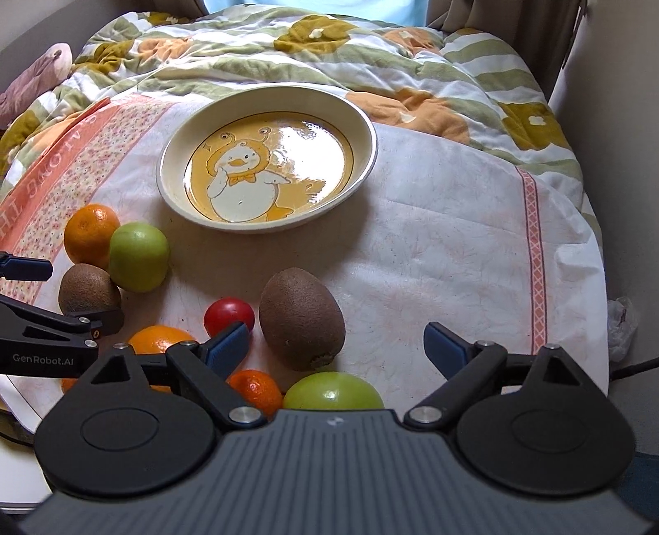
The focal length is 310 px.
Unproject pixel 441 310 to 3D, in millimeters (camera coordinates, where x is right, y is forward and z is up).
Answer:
(80, 215, -41)

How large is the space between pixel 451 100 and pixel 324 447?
764mm

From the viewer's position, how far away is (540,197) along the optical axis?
0.267 meters

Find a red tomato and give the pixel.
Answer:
[229,315]

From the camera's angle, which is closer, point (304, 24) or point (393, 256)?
point (393, 256)

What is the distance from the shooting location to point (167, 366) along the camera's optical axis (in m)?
0.078

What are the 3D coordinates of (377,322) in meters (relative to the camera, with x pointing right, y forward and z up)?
(0.030, 0.209, -0.047)

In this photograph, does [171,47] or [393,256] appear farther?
[171,47]

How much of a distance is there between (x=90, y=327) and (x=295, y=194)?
19.0 centimetres

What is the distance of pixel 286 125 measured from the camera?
1.009 ft

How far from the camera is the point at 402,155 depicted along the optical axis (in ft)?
0.971

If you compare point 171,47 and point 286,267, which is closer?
point 286,267

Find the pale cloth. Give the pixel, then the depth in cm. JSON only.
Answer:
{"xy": [453, 247], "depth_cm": 24.2}

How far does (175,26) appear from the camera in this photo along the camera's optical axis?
95.7 cm

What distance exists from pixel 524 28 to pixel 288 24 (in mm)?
913

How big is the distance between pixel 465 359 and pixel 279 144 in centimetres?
26.4

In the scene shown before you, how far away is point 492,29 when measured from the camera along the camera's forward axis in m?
0.792

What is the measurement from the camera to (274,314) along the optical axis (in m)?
0.180

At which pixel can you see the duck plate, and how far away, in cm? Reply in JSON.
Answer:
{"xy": [268, 165], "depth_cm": 27.6}

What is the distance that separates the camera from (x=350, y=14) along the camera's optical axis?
3.642ft
